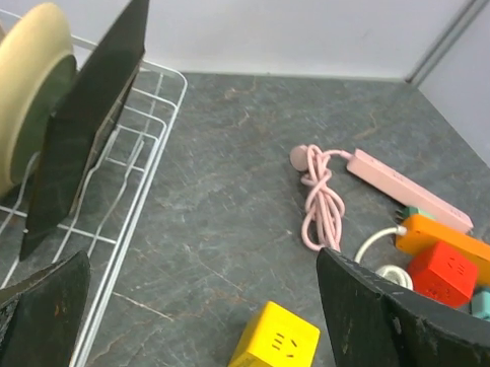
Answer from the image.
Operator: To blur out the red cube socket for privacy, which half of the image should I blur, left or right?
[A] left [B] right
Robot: [B] right
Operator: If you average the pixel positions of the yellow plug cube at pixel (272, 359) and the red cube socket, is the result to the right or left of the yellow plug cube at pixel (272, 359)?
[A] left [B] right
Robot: [B] right
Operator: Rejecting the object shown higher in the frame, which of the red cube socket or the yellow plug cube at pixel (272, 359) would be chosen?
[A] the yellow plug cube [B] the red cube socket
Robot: [A] the yellow plug cube
